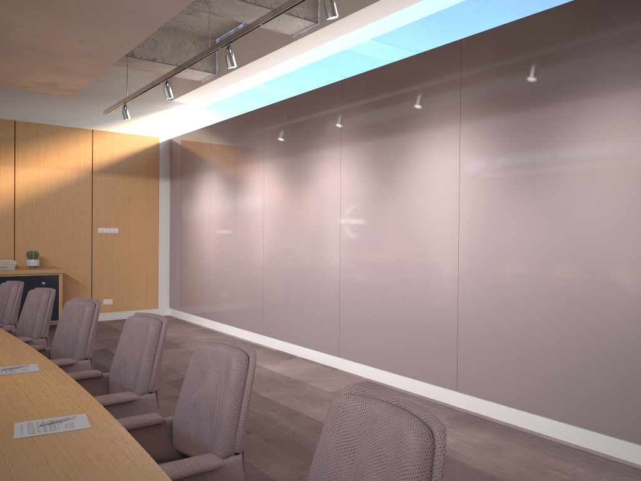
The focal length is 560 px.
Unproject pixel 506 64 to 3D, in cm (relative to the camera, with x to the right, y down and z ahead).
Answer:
(141, -134, 423)

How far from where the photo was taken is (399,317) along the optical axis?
16.9ft

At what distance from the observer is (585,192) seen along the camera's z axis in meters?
3.74

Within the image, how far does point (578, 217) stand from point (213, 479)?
297 cm

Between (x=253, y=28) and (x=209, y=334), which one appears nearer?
(x=253, y=28)

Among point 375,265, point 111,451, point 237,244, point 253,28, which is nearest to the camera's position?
point 111,451

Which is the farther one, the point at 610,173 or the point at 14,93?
the point at 14,93

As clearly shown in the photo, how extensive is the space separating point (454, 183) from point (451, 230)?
392mm

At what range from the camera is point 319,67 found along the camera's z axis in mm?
6673

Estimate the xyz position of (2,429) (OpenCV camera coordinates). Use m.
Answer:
(-1.07, 0.64, 1.87)

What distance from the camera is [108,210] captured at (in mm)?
8937

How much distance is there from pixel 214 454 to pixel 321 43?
5.55 m

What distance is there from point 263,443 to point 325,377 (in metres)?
1.79

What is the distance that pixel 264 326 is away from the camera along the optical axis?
7.05 meters

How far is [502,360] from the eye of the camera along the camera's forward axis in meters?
4.25

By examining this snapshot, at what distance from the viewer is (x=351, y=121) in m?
5.69

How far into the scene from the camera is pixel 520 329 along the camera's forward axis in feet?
13.5

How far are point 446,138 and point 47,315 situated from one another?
3518 mm

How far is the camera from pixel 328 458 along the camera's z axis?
162 cm

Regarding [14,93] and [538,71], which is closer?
[538,71]

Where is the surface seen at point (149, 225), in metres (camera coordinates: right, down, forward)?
(-2.87, -0.25, 9.35)

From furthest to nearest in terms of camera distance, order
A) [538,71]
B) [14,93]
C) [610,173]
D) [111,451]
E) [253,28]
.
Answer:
[14,93] → [253,28] → [538,71] → [610,173] → [111,451]

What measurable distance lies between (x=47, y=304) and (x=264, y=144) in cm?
351
